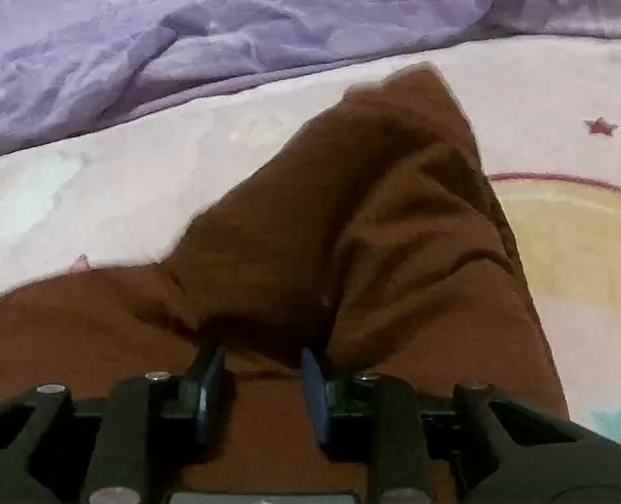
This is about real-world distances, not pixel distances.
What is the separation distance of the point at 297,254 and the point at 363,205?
0.077ft

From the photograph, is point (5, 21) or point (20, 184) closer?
point (20, 184)

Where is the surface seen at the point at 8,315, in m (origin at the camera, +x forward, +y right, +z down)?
(0.138, -0.097, 0.021)

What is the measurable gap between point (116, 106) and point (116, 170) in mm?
128

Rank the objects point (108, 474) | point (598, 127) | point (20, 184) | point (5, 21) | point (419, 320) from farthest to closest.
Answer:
1. point (5, 21)
2. point (20, 184)
3. point (598, 127)
4. point (419, 320)
5. point (108, 474)

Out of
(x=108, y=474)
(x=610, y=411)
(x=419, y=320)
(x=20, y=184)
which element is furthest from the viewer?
(x=20, y=184)

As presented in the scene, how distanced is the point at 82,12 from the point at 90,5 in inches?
1.01

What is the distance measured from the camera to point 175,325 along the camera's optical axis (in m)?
0.142

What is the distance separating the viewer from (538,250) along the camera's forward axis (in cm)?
22.1

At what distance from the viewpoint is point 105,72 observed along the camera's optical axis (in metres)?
0.450

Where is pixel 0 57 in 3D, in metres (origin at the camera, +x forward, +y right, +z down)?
(0.581, -0.448, -0.287)

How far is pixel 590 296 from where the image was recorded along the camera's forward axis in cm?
19.4

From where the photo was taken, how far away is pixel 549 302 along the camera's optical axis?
0.647ft

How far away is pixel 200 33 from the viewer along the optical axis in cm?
47.1

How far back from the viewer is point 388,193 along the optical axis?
138 mm

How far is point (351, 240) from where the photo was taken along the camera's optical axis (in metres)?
0.139

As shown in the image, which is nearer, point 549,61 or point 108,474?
point 108,474

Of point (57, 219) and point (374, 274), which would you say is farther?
point (57, 219)

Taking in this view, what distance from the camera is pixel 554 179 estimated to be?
0.851 feet

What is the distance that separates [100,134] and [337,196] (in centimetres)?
36.1

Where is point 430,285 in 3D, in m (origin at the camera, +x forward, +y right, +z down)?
(0.132, 0.033, 0.009)

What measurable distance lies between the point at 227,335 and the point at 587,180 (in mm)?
228

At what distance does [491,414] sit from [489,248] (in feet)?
0.211
